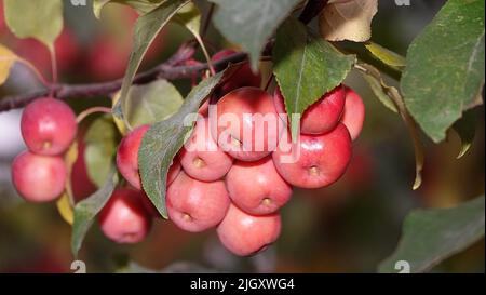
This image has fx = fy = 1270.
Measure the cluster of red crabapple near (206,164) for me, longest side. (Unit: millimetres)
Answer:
roughly 134 millimetres
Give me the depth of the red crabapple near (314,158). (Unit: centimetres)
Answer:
roughly 48.8 centimetres
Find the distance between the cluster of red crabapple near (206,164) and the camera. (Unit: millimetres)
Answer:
roughly 494 millimetres
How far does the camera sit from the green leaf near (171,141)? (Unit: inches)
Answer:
roughly 18.6 inches
